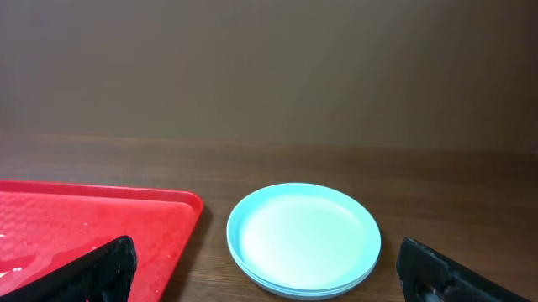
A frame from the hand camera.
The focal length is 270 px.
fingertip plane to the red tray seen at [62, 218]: 233mm.
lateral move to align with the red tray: 290mm left.
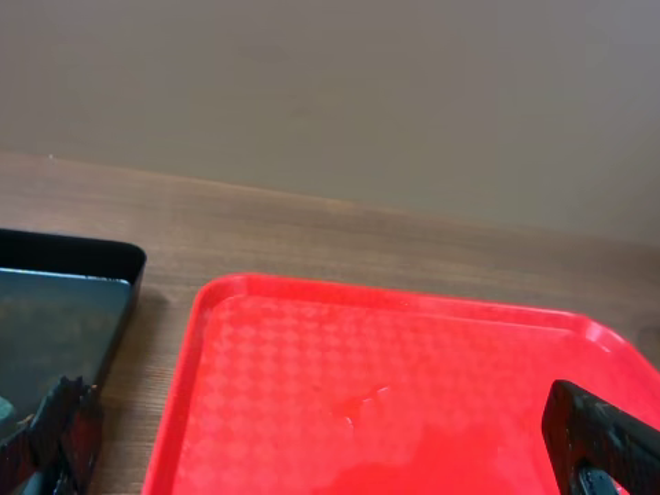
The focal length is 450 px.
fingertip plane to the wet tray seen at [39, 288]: 229mm.
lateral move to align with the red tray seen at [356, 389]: 26mm right.
